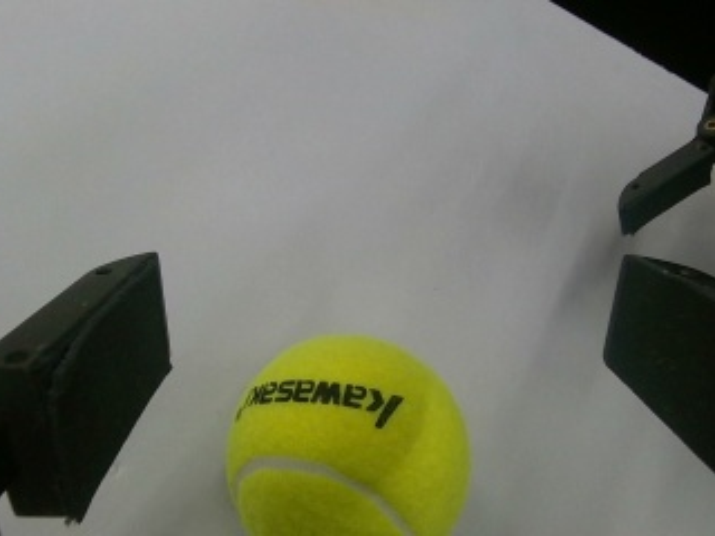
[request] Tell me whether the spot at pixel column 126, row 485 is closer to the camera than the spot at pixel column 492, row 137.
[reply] yes
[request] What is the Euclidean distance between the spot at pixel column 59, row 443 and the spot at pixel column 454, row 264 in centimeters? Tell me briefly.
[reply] Close to 18.3cm.
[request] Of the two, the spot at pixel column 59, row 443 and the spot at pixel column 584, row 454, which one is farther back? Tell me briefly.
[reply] The spot at pixel column 584, row 454, it's more distant.
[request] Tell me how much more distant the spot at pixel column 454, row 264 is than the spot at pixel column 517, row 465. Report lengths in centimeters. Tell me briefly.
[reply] I'd say 3.8cm.
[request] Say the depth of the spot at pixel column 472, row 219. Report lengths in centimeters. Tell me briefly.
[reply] Approximately 23.8cm.
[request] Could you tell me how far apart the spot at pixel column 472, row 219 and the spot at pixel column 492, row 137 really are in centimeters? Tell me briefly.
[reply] I get 6.1cm.
